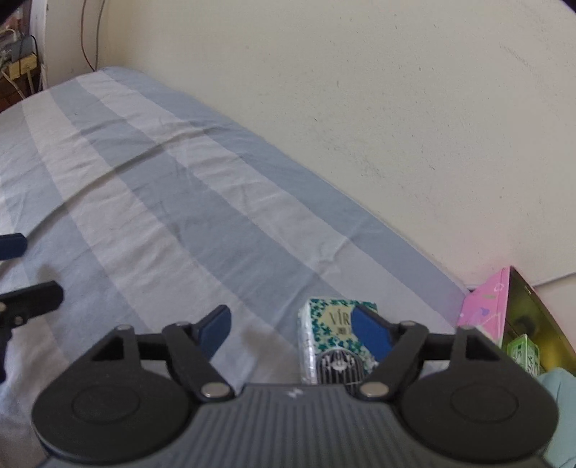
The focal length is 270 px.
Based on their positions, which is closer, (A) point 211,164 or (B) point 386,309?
(B) point 386,309

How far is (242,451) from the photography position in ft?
0.124

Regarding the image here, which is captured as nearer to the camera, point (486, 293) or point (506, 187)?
point (506, 187)

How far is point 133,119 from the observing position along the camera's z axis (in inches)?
10.61

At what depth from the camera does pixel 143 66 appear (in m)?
0.355

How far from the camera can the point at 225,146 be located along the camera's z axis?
0.936 feet

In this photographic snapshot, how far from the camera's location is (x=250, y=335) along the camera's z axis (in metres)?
0.169

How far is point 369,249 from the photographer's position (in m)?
0.258

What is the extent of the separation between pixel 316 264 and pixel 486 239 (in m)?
0.189

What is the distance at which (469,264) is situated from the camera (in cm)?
26.3

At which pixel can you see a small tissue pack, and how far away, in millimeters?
(324, 334), 158 millimeters

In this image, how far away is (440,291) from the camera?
0.258 meters

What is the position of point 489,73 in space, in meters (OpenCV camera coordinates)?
(0.165, -0.149, 0.144)

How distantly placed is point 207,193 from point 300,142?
0.439 feet

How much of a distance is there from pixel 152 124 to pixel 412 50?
0.300 meters

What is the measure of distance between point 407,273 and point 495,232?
11.0 cm

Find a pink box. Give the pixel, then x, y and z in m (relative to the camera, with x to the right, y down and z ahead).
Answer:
[485,306], at (0.180, 0.054, 0.202)

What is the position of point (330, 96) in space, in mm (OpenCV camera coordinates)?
(37, -159, 246)

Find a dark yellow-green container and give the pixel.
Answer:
[529,324]

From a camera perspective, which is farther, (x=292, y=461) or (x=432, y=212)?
(x=432, y=212)
